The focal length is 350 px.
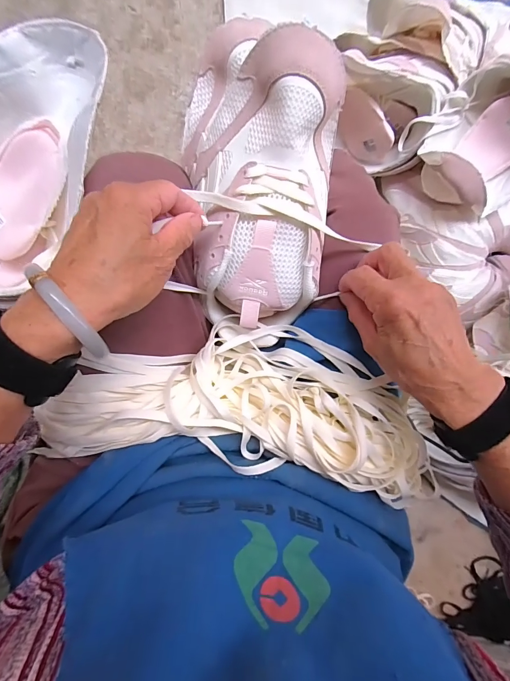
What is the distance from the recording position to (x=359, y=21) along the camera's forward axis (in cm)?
67.6

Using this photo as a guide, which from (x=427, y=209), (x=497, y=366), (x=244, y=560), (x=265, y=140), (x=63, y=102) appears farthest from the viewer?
(x=427, y=209)

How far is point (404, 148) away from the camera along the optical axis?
61.0 centimetres

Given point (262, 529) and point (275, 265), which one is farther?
point (275, 265)

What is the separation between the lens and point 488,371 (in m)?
0.246

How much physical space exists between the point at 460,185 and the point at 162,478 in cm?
59.0

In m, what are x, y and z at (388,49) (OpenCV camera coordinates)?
(0.226, -0.490, 0.587)

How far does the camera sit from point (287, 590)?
0.216m

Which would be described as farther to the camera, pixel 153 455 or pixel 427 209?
pixel 427 209

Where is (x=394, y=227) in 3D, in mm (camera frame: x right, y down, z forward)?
(134, -109, 336)

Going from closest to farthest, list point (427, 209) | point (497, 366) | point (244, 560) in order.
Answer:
point (244, 560)
point (497, 366)
point (427, 209)

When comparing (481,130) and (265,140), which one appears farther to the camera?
(481,130)

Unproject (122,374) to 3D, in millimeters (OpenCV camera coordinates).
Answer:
(-114, 30, 300)

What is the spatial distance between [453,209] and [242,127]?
0.488 meters

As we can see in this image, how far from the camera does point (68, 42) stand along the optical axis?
0.911ft

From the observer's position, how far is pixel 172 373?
0.318 meters

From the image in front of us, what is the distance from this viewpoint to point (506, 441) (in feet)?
0.758

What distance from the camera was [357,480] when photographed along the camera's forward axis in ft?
1.063

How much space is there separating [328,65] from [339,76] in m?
0.014

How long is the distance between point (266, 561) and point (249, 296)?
0.195 metres

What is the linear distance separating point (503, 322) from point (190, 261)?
519 millimetres

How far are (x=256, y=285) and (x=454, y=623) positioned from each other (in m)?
0.994

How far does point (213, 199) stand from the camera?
0.275m
